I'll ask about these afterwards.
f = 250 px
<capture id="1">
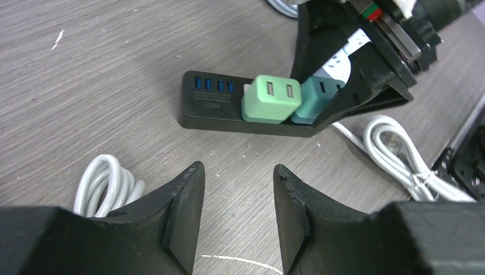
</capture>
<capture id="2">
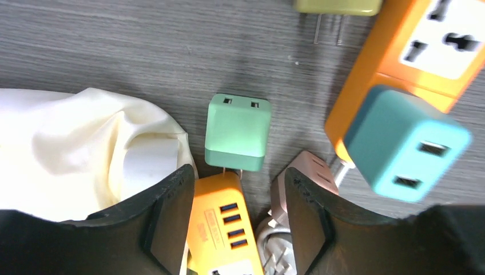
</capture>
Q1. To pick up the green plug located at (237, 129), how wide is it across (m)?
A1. 0.040 m

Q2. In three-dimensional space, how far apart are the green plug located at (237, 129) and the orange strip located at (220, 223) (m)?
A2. 0.071 m

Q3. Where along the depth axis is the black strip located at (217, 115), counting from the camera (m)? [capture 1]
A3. 0.229 m

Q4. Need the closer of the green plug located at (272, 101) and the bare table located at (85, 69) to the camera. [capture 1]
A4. the green plug

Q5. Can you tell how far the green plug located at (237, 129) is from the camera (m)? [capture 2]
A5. 0.157 m

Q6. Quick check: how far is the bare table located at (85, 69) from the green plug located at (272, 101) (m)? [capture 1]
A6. 0.184 m

